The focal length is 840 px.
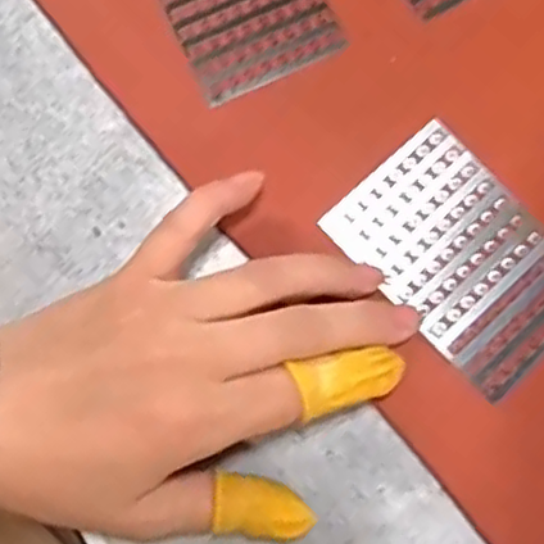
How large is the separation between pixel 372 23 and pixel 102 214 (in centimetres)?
12.2

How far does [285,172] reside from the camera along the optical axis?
298mm

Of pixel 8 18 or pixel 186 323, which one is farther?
pixel 8 18

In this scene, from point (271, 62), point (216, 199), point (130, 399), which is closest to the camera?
point (130, 399)

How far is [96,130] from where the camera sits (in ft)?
1.021

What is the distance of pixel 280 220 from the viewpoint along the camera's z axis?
0.296m

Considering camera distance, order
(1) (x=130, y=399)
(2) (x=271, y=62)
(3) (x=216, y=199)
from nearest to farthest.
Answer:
(1) (x=130, y=399) < (3) (x=216, y=199) < (2) (x=271, y=62)

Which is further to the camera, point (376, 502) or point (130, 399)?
point (376, 502)

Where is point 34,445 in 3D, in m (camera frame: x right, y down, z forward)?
(-0.070, 0.051, 0.252)

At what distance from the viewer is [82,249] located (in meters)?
0.304

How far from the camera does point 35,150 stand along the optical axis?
308 mm

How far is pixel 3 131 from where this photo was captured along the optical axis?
1.017 ft

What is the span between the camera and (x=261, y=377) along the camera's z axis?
259 mm

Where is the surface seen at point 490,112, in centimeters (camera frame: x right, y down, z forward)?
(7.9, -5.8, 30.2)

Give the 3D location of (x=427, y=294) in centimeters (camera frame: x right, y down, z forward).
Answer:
(5.4, 0.7, 29.5)

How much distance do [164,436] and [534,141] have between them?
0.536 ft

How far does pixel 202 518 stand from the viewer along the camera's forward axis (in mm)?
271

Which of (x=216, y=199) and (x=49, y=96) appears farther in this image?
(x=49, y=96)

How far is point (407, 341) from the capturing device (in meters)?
0.292

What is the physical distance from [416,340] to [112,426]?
0.107 meters

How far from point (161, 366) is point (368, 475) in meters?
0.088

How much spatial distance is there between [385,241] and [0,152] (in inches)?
5.71

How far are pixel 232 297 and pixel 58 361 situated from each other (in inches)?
2.24
